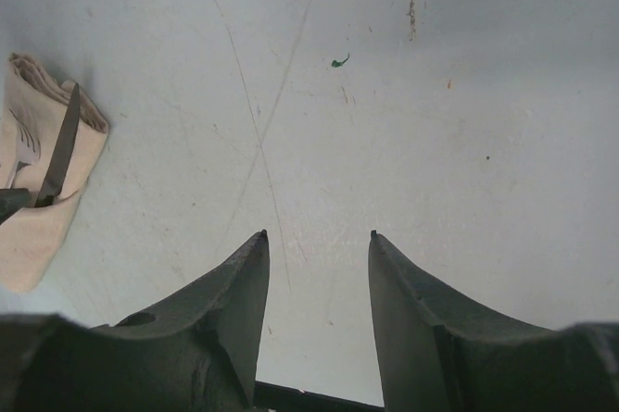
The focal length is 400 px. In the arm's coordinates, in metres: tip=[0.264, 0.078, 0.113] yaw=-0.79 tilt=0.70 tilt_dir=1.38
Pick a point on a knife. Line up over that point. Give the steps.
Knife: pixel (66, 138)
Going straight down, the gripper lands at: (394, 171)
Offset right in the picture ~ -0.261 m
Offset up in the picture ~ 0.004 m
Picture right, in the arm's axes = (cos(yaw), sin(yaw)) = (cos(-0.79), sin(-0.79)) = (0.704, -0.710)
Picture up, in the arm's axes = (-sin(yaw), cos(yaw)) = (0.710, 0.704)
Move = offset right * picture right + offset up * picture up = -0.261 * (0.704, -0.710) + 0.004 * (0.710, 0.704) = (-0.181, 0.188) m
Target = tip + move = (0.264, 0.078) + (-0.181, 0.188) = (0.083, 0.266) m
Length of the move = sqrt((-0.181)**2 + 0.188**2) = 0.261 m
Lined up to begin with (within 0.02 m)? 0.261 >= 0.02, so no
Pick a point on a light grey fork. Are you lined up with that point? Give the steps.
Light grey fork: pixel (28, 145)
Going straight down, the gripper lands at: (394, 171)
Offset right in the picture ~ -0.316 m
Offset up in the picture ~ -0.008 m, ignoring height (the point only appears above the landing spot because of the viewpoint)
Picture right, in the arm's axes = (cos(yaw), sin(yaw)) = (cos(-0.79), sin(-0.79)) = (0.704, -0.710)
Picture up, in the arm's axes = (-sin(yaw), cos(yaw)) = (0.710, 0.704)
Move = offset right * picture right + offset up * picture up = -0.316 * (0.704, -0.710) + (-0.008) * (0.710, 0.704) = (-0.228, 0.219) m
Target = tip + move = (0.264, 0.078) + (-0.228, 0.219) = (0.036, 0.297) m
Length of the move = sqrt((-0.228)**2 + 0.219**2) = 0.316 m
Lined up (within 0.02 m)? 0.316 >= 0.02, so no
